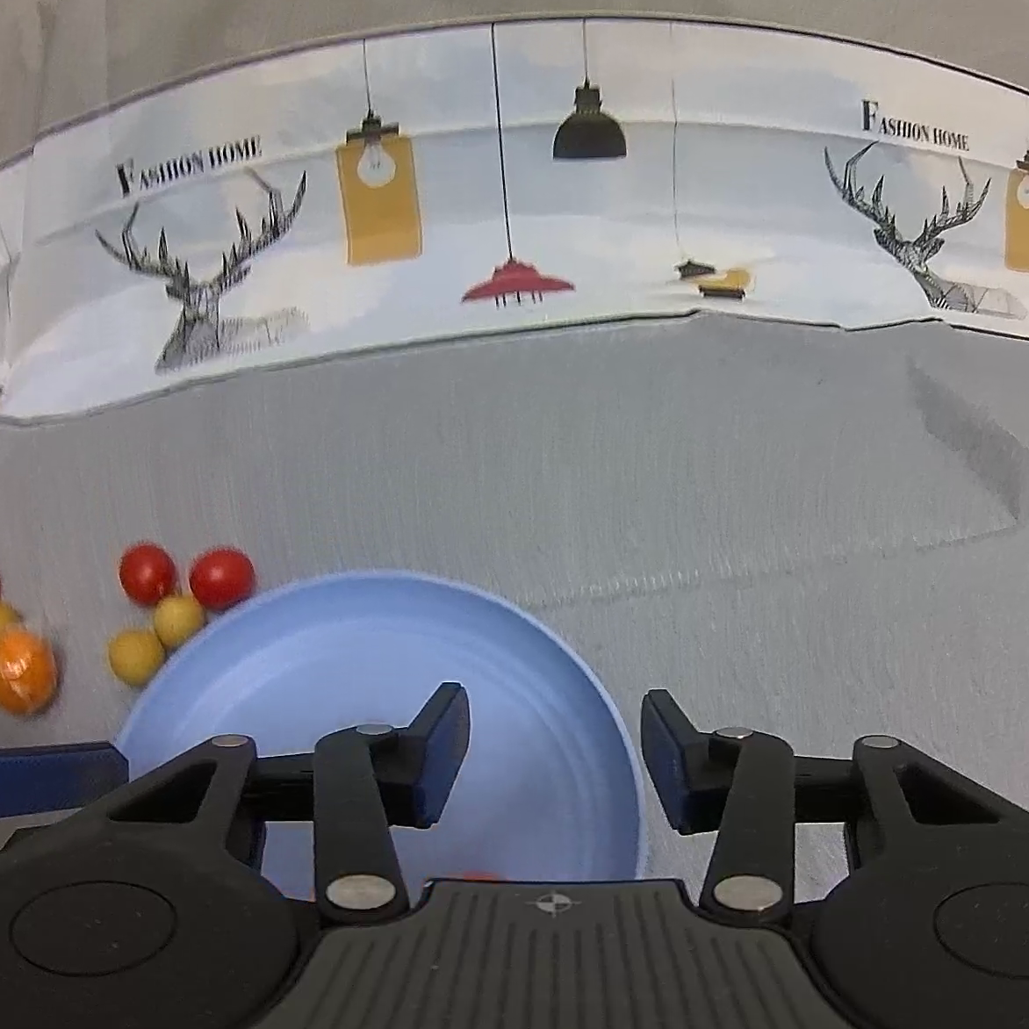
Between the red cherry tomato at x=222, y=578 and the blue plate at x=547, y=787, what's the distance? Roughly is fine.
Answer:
175 millimetres.
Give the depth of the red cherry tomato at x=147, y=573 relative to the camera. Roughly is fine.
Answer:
284 millimetres.
